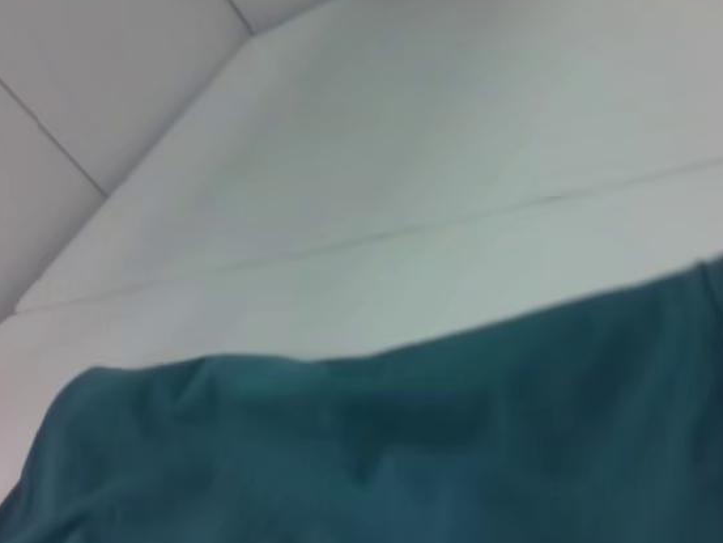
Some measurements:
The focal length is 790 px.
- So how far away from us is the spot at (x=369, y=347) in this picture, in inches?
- 18.3 inches
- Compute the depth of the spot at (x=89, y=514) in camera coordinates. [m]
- 0.498 metres
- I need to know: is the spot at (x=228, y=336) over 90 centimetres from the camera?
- no
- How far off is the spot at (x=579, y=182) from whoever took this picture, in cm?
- 46.7 centimetres
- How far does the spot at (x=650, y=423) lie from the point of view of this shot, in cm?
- 30.3 centimetres
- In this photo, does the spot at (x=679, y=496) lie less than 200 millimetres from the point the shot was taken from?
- no
